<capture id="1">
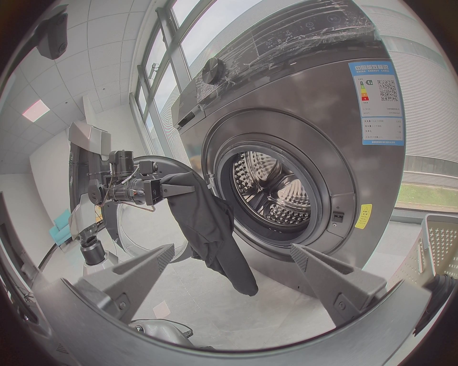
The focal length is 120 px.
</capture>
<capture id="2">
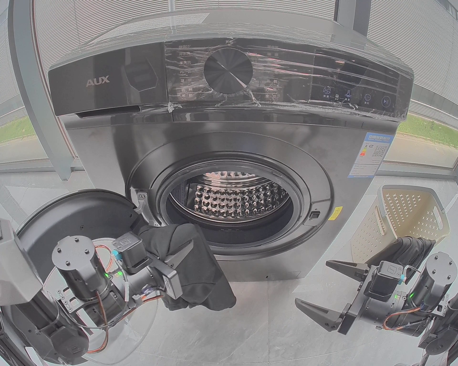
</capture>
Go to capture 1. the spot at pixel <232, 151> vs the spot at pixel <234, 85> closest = spot at pixel <234, 85>
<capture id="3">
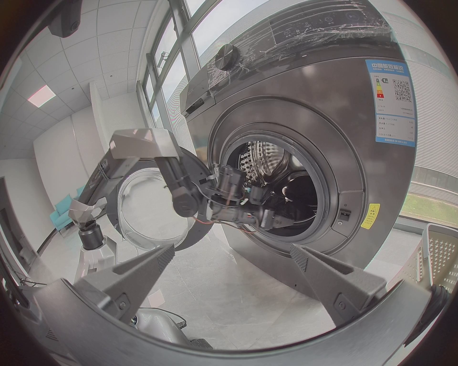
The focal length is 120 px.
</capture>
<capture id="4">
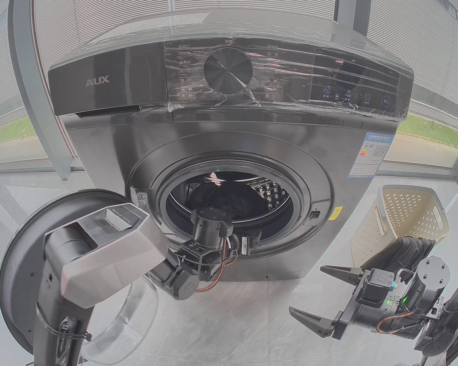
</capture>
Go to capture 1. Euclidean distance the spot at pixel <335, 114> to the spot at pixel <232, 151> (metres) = 0.226
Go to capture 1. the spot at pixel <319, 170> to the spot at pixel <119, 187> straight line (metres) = 0.420
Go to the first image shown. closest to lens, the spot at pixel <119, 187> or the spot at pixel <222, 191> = spot at pixel <119, 187>
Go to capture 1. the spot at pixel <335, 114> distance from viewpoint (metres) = 0.123
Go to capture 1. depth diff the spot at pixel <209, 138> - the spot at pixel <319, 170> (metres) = 0.155
